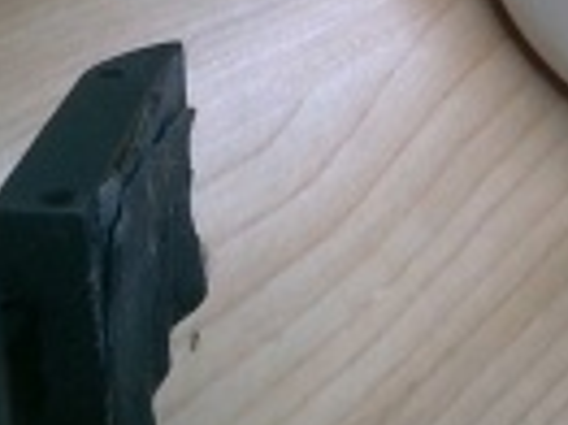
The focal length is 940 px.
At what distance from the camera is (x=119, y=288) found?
0.079 m

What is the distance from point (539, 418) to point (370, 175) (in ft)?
0.168

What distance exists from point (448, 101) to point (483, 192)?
1.9 centimetres

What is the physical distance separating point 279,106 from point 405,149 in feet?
0.081

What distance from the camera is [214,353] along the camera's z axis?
0.502 feet

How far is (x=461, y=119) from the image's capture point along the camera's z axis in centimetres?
17.8

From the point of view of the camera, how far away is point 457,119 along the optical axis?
0.178 meters

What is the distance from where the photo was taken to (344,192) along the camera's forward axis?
0.548 ft

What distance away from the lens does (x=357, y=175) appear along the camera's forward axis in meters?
0.169

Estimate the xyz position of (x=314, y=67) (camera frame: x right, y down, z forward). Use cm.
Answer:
(0.6, -2.7, 17.2)

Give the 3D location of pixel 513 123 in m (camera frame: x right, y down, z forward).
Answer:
(0.045, -0.018, 0.181)

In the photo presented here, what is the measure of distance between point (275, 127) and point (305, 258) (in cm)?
2.4

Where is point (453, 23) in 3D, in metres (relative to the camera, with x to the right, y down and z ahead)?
(0.034, -0.038, 0.184)

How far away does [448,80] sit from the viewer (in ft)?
0.591

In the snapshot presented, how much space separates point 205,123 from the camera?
0.163m

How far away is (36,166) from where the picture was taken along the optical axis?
79 millimetres
